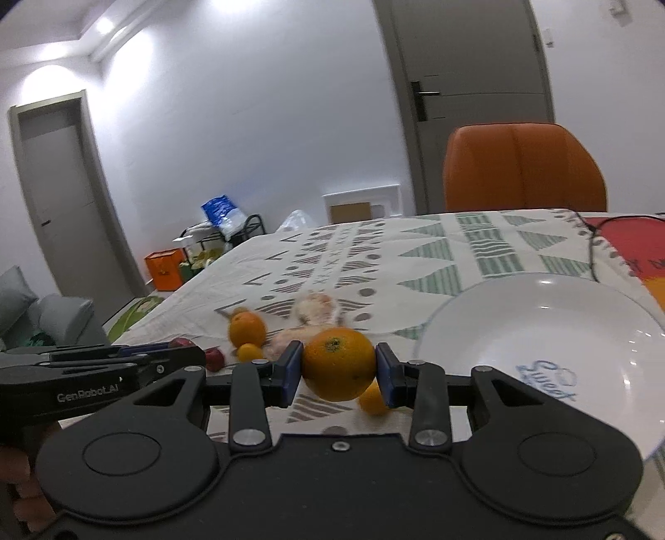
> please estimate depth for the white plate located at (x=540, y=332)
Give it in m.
roughly 0.2 m
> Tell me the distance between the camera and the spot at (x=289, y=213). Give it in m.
roughly 1.9 m
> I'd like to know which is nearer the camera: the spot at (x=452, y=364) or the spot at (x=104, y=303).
the spot at (x=452, y=364)
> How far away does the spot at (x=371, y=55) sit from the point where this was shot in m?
roughly 1.4 m
